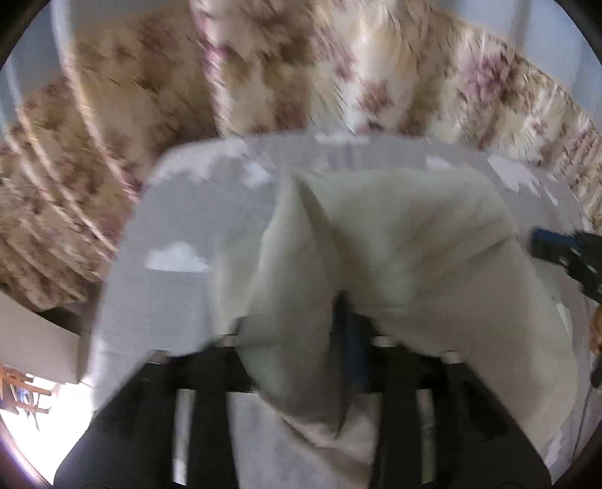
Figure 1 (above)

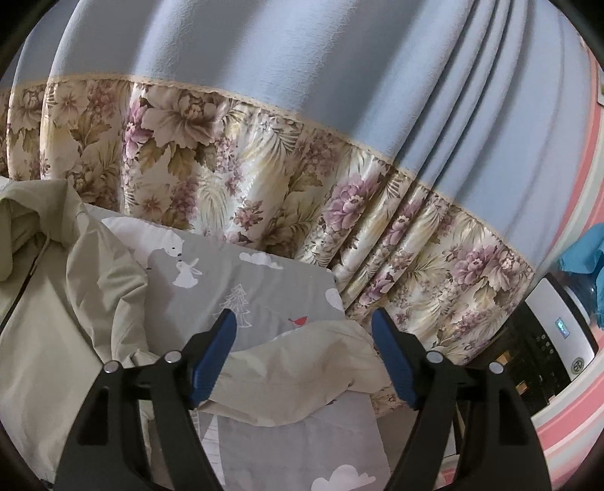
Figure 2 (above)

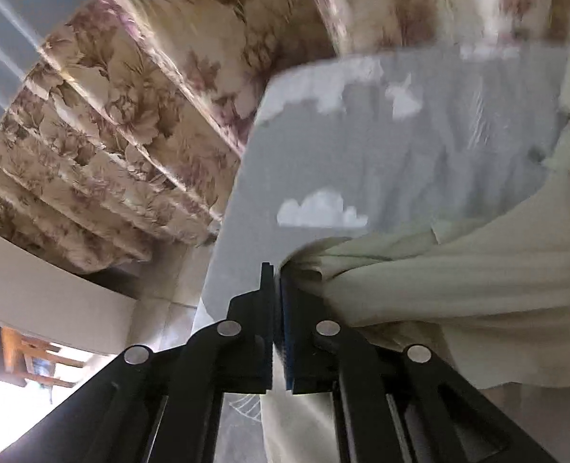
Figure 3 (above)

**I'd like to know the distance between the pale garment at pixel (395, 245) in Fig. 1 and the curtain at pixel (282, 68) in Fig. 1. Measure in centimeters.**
~33.4 cm

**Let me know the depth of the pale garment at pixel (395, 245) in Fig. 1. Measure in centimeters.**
~15.7 cm

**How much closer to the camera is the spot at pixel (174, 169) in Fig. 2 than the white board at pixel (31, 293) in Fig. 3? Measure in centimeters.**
39.2 cm

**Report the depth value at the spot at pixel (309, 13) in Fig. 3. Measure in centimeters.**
~35.1 cm

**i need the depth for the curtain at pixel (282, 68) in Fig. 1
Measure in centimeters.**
~30.1 cm

